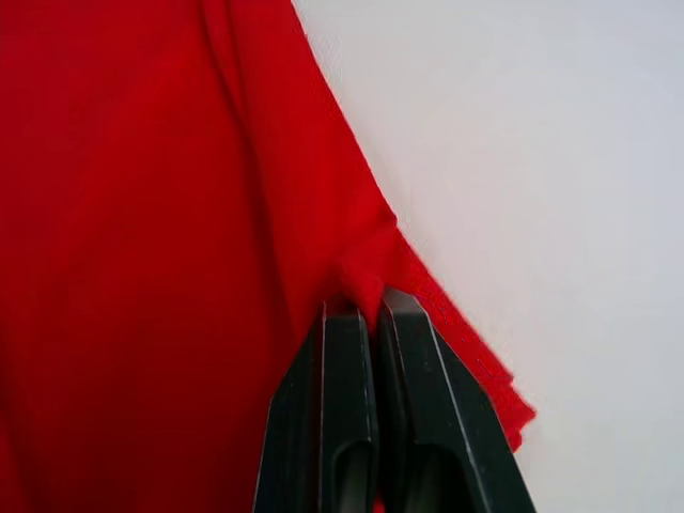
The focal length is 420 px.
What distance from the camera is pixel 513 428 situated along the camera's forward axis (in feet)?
0.351

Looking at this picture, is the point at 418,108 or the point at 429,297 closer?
the point at 429,297

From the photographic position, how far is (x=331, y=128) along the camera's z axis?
142 millimetres

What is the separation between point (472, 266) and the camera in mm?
124

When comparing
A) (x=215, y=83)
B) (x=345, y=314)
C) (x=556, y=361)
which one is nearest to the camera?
(x=345, y=314)

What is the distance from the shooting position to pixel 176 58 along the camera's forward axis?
163mm

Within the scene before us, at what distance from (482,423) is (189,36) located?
174 mm

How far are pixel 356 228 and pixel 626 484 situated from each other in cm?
9.1

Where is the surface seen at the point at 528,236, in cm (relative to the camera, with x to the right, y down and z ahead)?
(6.2, -0.6, 13.7)

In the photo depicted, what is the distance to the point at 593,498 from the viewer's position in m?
0.095

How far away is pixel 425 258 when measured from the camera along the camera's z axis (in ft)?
0.391

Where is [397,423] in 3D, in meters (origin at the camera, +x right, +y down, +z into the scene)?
(0.008, 0.025, 0.060)

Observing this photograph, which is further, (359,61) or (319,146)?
(359,61)

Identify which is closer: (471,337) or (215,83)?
(471,337)

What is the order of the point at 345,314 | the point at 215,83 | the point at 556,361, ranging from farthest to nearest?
the point at 215,83, the point at 556,361, the point at 345,314

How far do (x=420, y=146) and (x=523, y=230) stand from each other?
47 millimetres

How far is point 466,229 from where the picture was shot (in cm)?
13.3

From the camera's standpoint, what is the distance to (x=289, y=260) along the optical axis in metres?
0.110

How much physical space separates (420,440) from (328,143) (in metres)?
0.103

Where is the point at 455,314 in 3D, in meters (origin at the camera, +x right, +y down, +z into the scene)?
(0.032, 0.017, 0.119)

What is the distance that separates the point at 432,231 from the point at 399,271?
0.83 inches

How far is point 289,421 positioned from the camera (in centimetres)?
5.9

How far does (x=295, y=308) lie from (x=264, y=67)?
9.4 cm
